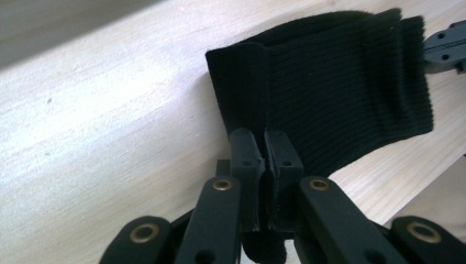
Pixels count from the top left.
What gripper opening do I need for the black ribbed cloth at <321, 79>? A rough figure will do. -> 3 inches
Checking: how far is the black ribbed cloth at <321, 79> from my camera right now? A rough figure will do. -> 4 inches
